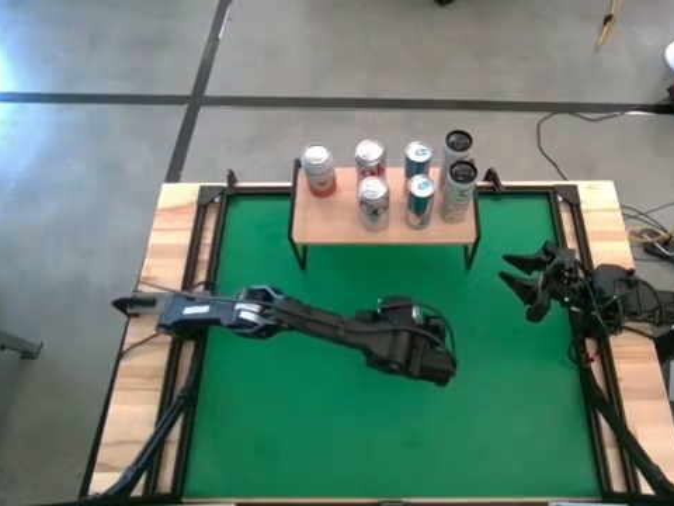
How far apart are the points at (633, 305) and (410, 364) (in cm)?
44.1
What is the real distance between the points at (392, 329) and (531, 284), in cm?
29.9
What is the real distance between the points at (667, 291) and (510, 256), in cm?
29.9
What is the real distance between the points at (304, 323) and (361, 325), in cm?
9.1
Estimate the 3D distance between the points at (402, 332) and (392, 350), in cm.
3.4
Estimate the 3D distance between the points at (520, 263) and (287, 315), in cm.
48.6
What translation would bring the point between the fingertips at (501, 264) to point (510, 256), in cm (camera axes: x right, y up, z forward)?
2.0, 1.7, 1.0
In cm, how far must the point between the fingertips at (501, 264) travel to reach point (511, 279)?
4.2
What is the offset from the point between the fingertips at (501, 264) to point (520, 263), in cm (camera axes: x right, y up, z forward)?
4.2, 0.2, 1.6
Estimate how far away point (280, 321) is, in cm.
69.4
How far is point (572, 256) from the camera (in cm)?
81.6
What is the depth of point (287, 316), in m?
0.70
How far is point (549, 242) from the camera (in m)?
0.92
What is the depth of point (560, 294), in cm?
85.3
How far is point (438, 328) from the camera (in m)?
0.86
